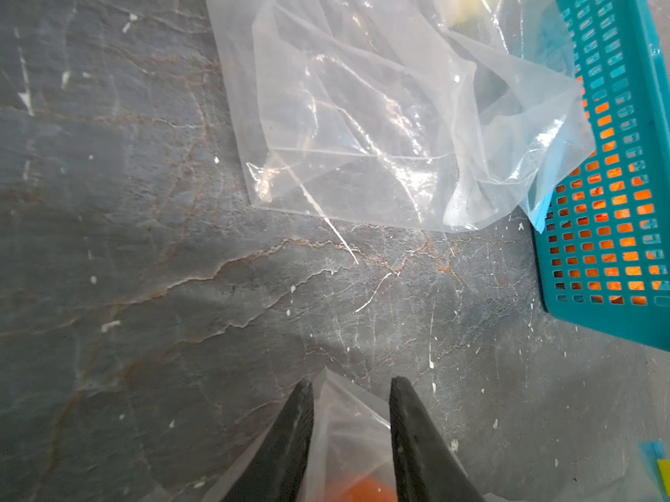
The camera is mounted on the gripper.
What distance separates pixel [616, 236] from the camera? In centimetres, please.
approx. 21.3 centimetres
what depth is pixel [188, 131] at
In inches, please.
approx. 4.4 inches
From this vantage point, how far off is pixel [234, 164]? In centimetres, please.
approx. 11.9 centimetres
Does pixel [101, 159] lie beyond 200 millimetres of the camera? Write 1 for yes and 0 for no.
0
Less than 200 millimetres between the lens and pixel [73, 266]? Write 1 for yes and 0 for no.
1
